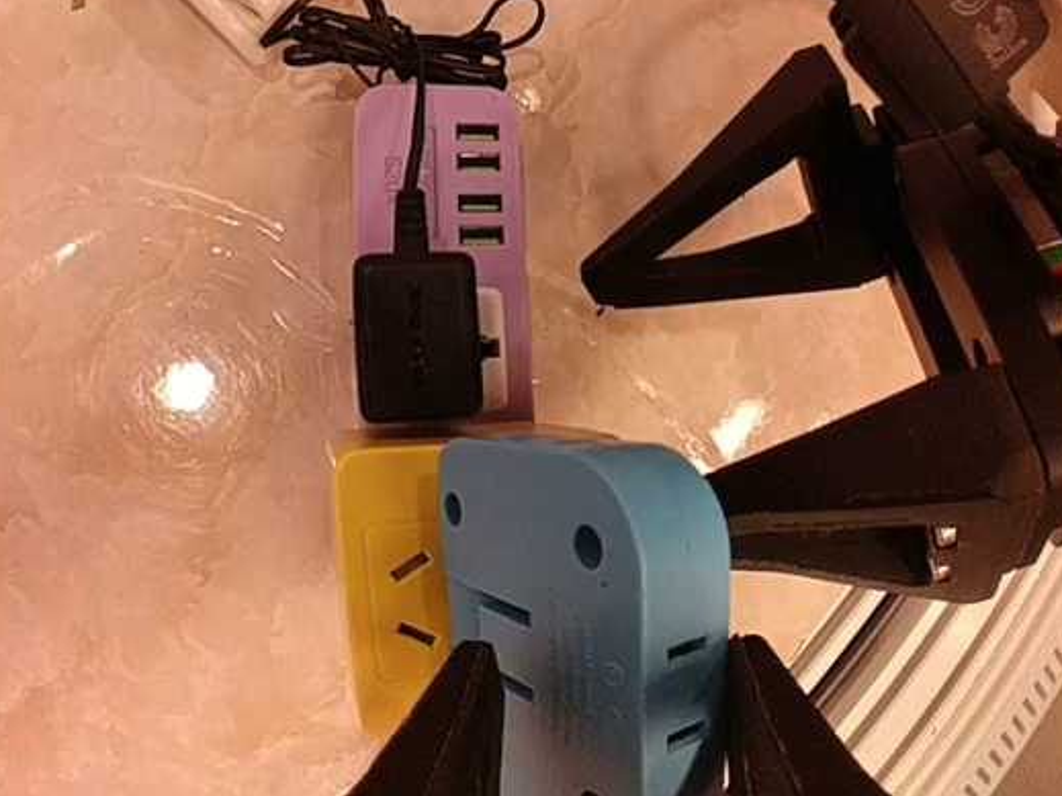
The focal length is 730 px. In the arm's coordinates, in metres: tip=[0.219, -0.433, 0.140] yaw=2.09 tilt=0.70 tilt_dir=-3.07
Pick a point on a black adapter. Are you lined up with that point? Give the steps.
Black adapter: at (414, 299)
Going straight down, the gripper lands at: (608, 668)
Offset right in the image ≈ -0.021 m
Offset up in the image ≈ 0.062 m
Image right, in the arm's axes = (cos(yaw), sin(yaw)) = (cos(2.09), sin(2.09)) = (-0.496, 0.868)
Image up, in the arm's axes = (-sin(yaw), cos(yaw)) = (-0.868, -0.496)
Move = offset right × image right + offset up × image up = -0.021 × (-0.496, 0.868) + 0.062 × (-0.868, -0.496) = (-0.043, -0.049) m
New position = tip + move = (0.219, -0.433) + (-0.043, -0.049) = (0.176, -0.482) m
Distance to move = √((-0.043)² + (-0.049)²) = 0.065 m
Lined up (within 0.02 m)? 0.065 ≥ 0.02, so no
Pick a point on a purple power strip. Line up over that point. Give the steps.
Purple power strip: at (471, 177)
Going straight down, the gripper lands at: (608, 668)
Offset right in the image ≈ -0.006 m
Offset up in the image ≈ 0.099 m
Image right, in the arm's axes = (cos(yaw), sin(yaw)) = (cos(2.09), sin(2.09)) = (-0.496, 0.868)
Image up, in the arm's axes = (-sin(yaw), cos(yaw)) = (-0.868, -0.496)
Move = offset right × image right + offset up × image up = -0.006 × (-0.496, 0.868) + 0.099 × (-0.868, -0.496) = (-0.083, -0.054) m
New position = tip + move = (0.219, -0.433) + (-0.083, -0.054) = (0.136, -0.487) m
Distance to move = √((-0.083)² + (-0.054)²) = 0.099 m
Lined up before the move (within 0.02 m)? 0.099 ≥ 0.02, so no
